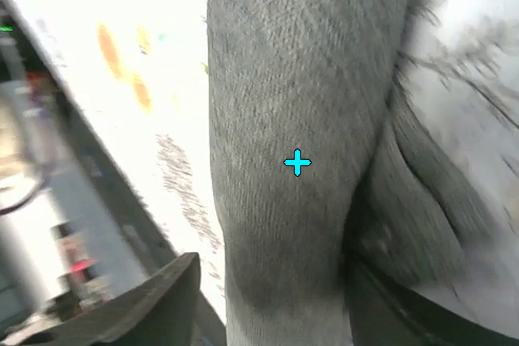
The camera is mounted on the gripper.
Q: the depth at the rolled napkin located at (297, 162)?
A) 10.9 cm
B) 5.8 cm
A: A
